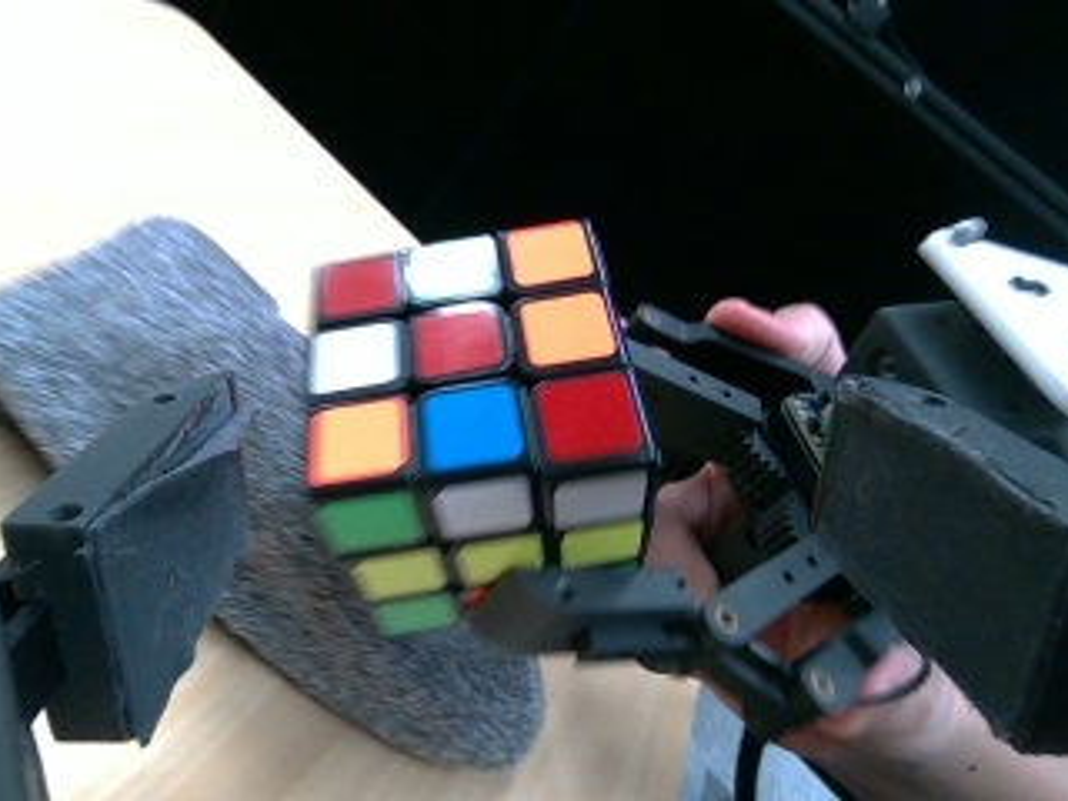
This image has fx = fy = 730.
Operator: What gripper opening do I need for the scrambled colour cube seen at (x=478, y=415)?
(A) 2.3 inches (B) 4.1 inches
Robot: A
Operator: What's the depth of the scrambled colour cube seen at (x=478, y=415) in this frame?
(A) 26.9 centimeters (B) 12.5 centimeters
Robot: B
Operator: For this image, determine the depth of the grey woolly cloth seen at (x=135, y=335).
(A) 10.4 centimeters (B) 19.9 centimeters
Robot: B
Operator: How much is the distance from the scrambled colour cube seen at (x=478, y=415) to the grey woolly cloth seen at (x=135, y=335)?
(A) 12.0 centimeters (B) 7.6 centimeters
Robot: A
